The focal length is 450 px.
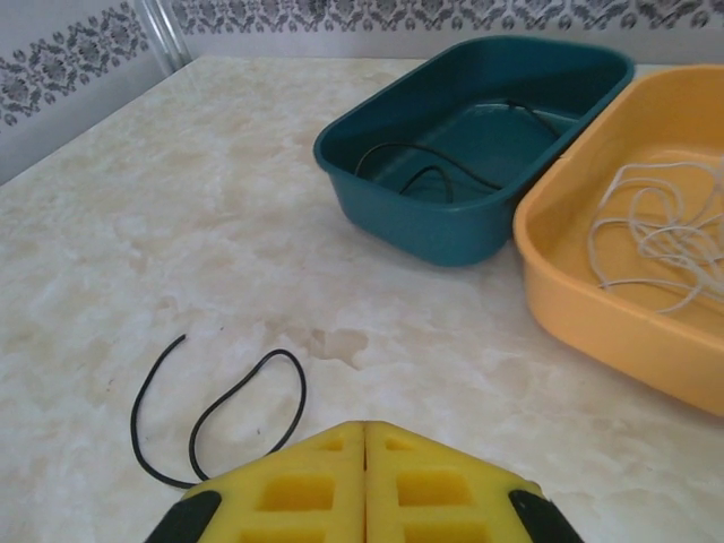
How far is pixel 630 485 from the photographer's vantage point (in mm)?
201

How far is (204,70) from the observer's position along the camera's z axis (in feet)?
2.253

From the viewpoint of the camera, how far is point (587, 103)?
38.3cm

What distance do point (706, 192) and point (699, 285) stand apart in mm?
112

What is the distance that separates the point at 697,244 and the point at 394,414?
0.222m

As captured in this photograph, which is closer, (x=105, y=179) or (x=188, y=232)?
(x=188, y=232)

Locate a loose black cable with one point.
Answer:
[232,391]

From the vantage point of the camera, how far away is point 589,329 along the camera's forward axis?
22.0 cm

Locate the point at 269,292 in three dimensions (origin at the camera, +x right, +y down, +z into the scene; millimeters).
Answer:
(-68, 12, 328)

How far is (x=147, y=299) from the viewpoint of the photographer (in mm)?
347

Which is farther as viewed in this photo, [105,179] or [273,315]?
[105,179]

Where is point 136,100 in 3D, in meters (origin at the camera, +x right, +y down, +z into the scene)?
(-0.336, -0.262, 0.656)

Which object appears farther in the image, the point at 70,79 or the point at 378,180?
the point at 70,79

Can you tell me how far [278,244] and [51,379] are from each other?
18.7 centimetres

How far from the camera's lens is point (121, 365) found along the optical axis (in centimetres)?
30.4

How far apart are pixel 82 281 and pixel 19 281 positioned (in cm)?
6.9

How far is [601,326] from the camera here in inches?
8.29

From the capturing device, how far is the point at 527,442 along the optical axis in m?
0.222
